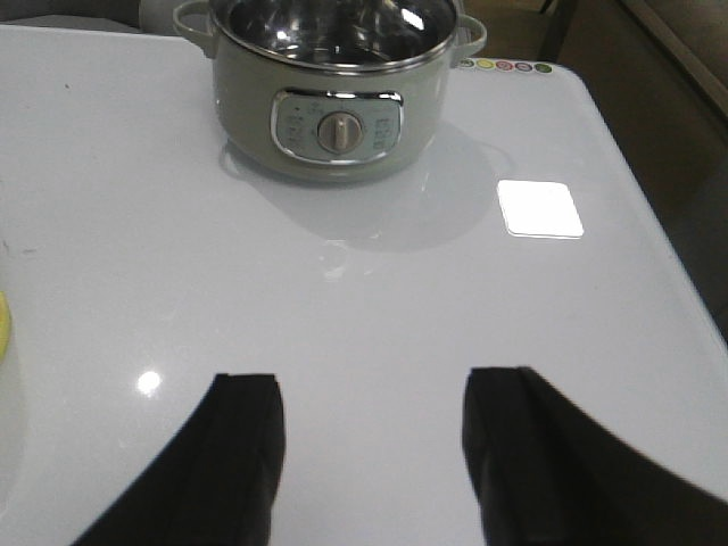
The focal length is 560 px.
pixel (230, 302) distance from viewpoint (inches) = 18.7
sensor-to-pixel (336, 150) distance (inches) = 20.3
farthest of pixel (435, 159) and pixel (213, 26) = pixel (435, 159)
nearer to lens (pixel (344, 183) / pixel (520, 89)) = pixel (344, 183)
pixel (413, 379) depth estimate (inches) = 17.3
